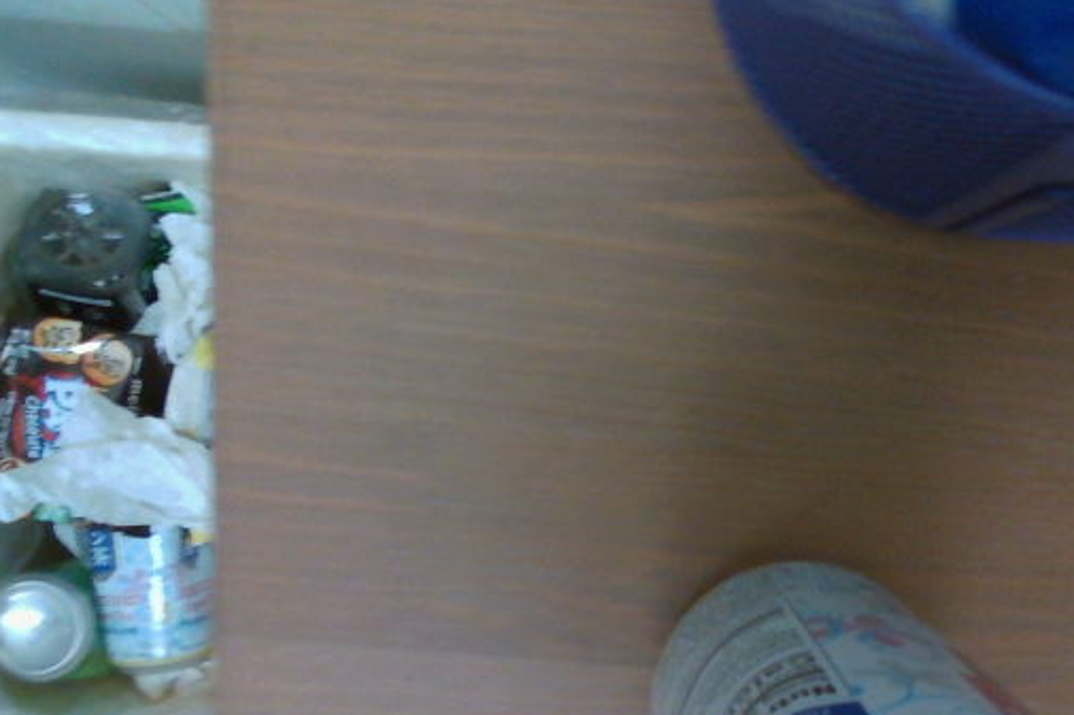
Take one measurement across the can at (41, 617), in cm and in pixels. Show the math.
True size ≈ 5.4 cm
Edge pixels: (32, 573), (55, 679)
Apparent size = √((55 - 32)² + (679 - 573)²) = 108 px
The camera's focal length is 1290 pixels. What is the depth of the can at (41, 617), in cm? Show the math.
Depth = focal length · true size / apparent size = 1290 · 5.4 / 108 = 64.5 cm
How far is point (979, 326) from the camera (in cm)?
26.4
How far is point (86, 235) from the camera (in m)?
0.649
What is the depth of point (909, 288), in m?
0.264
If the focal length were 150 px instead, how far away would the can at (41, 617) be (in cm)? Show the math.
Depth = focal length · true size / apparent size = 150 · 5.4 / 108 = 7.5 cm
